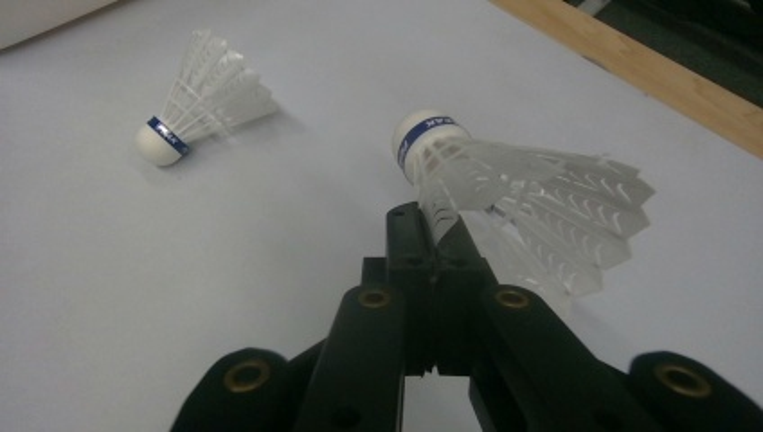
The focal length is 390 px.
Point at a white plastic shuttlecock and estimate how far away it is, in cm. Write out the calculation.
Position in the image: (547, 202)
Edge pixels: (416, 188), (629, 248)
Size in pixels = sqrt((629 - 416)^2 + (248 - 188)^2) = 221 px
Real size ≈ 7.1 cm
Distance = focal length * real size / size in pixels = 390 * 7.1 / 221 = 12.5 cm
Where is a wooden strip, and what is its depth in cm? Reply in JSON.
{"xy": [697, 98], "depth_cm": 35.8}
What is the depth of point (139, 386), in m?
0.184
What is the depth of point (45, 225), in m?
0.214
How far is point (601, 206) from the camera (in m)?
0.121
